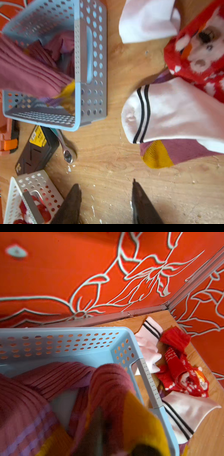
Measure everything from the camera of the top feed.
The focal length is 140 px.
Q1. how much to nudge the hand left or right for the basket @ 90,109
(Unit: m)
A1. left: 0.03

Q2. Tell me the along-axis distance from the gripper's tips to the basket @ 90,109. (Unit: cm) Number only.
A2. 14

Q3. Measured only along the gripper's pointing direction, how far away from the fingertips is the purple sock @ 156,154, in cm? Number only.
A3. 10

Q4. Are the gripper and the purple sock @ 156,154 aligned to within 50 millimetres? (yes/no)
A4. no

